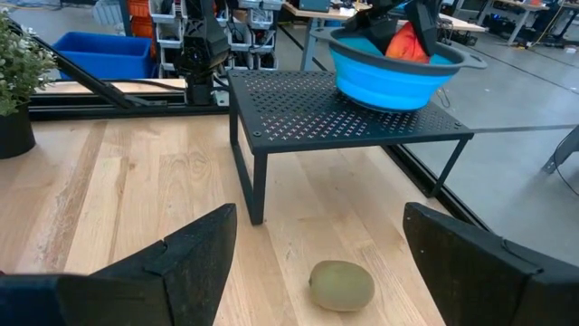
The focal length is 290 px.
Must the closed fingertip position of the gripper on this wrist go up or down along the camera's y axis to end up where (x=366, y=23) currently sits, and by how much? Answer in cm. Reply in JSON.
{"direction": "up", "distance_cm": 22.1}

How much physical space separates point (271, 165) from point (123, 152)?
0.819 feet

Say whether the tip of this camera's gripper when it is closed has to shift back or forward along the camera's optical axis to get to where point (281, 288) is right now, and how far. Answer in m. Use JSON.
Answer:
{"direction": "forward", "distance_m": 0.227}

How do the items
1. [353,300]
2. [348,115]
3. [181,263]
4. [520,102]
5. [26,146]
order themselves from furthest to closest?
[520,102]
[26,146]
[348,115]
[353,300]
[181,263]

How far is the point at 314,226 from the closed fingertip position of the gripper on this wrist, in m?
0.314

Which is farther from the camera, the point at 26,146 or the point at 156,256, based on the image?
the point at 26,146

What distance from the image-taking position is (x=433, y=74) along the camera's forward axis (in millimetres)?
351

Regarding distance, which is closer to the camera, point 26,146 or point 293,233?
point 293,233

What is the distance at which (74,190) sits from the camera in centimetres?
40.8

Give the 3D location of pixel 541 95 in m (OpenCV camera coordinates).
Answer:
(3.224, -0.882, 3.718)

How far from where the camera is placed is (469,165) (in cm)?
223.3

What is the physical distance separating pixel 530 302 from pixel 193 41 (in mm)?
570

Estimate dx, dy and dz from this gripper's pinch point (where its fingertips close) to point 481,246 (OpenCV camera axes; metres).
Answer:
(0.035, 0.001, -0.040)

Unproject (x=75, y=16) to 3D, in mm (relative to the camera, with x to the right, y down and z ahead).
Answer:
(-2541, -1739, 3411)

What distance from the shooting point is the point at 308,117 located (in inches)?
15.08

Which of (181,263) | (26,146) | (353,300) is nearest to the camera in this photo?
(181,263)

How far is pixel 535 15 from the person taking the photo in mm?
4957

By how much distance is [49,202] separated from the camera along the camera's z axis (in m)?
0.386

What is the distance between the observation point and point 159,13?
76.32 inches

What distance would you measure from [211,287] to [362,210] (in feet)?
1.301

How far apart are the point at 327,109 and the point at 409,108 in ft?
0.368

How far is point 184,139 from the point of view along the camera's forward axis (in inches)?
21.16

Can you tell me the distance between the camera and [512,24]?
5.131 metres

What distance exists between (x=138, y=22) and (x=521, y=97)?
13.969 feet

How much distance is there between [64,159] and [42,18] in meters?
3.985

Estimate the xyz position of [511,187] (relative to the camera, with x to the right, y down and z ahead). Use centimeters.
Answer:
(157.9, 16.9, 206.8)

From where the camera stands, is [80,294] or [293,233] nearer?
[80,294]
